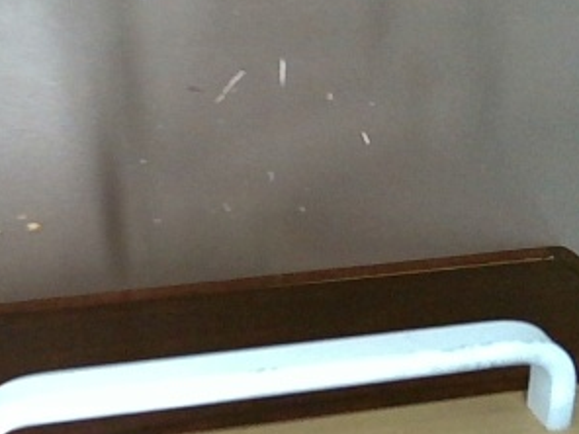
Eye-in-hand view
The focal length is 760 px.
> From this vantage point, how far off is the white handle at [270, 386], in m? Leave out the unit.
0.198
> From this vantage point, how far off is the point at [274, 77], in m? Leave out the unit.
0.326
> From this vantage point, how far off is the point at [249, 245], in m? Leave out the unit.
0.351
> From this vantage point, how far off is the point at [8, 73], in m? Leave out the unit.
0.300
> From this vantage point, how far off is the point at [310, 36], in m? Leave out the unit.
0.324
